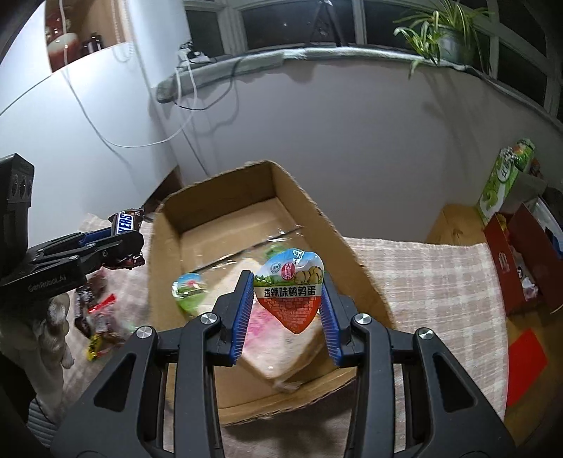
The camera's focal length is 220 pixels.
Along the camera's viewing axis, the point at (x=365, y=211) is 69.0 cm out.
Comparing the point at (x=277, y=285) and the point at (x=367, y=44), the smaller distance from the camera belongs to the point at (x=277, y=285).
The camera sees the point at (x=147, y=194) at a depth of 61.2 cm.
